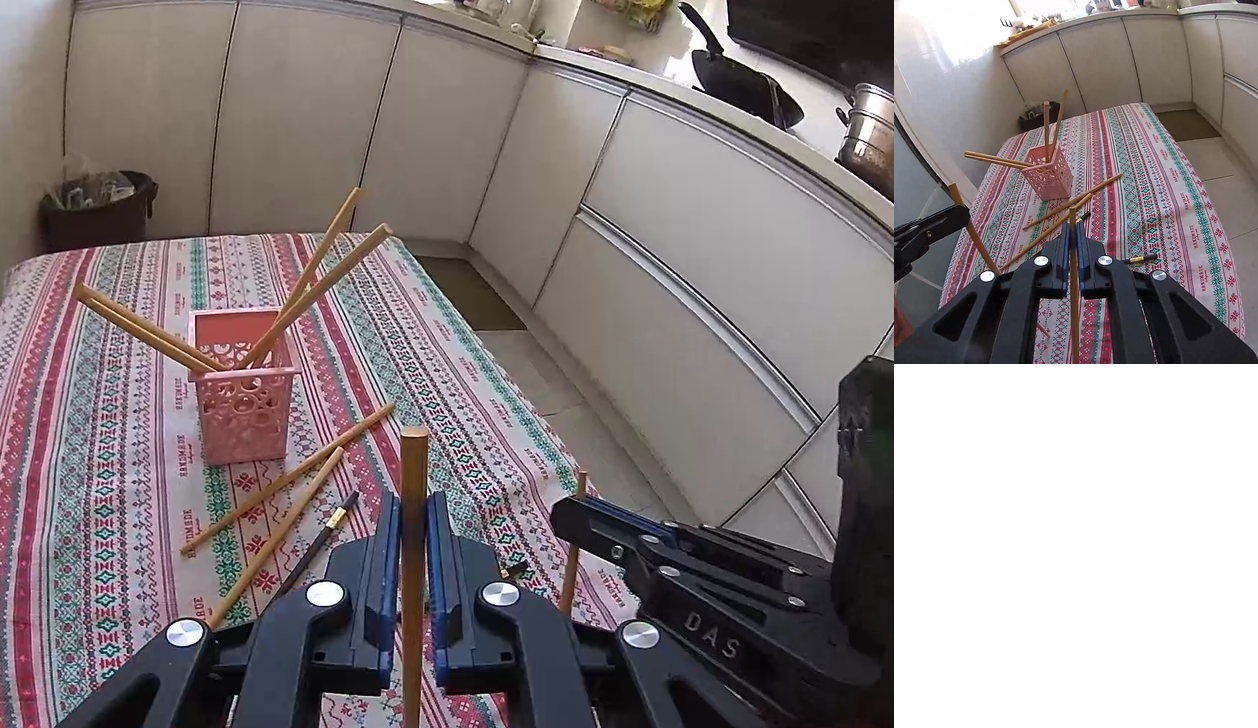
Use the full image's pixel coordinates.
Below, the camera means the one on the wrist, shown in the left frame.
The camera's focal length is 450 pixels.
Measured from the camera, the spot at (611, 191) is 91.9 cm away.
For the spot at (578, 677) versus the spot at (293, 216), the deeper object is the spot at (293, 216).
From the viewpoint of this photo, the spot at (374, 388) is 43.9 cm away.
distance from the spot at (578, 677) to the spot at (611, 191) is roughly 103.2 cm
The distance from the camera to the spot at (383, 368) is 46.5 cm.
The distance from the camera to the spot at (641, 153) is 82.8 cm.
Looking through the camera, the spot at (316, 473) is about 34.0 cm away.
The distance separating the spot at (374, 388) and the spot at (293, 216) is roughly 86.0 cm.
